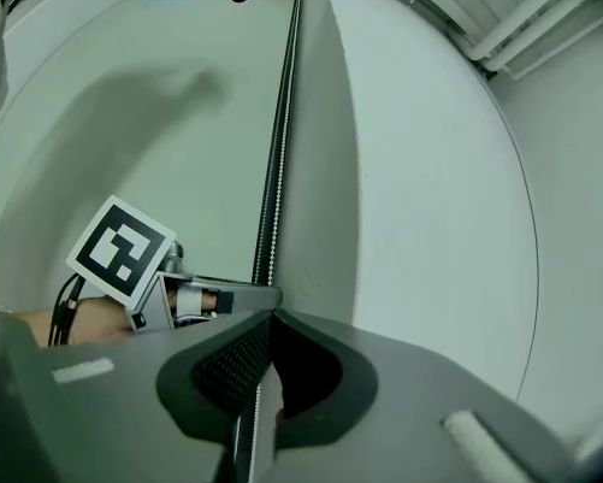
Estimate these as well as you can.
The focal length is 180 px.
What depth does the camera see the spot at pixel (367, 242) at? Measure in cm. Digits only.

9.8

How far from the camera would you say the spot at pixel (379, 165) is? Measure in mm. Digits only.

108

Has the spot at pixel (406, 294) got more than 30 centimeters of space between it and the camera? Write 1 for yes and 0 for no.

0

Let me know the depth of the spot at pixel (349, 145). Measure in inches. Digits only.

4.6

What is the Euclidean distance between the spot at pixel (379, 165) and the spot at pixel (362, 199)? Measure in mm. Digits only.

30

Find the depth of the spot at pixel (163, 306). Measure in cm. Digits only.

11.9

